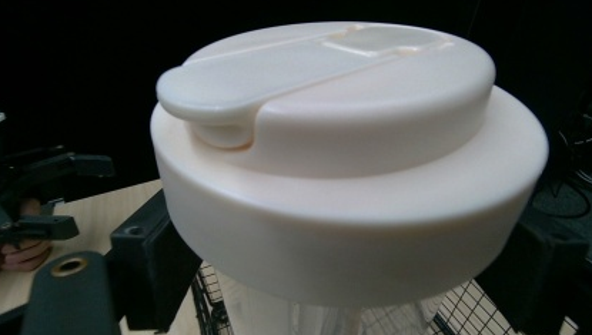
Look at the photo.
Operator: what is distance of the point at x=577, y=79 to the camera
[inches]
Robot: 44.3 inches.
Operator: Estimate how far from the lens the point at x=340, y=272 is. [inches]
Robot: 1.9 inches.
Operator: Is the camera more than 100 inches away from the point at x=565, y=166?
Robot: No.
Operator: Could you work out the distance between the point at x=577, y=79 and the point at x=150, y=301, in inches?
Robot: 60.7 inches.
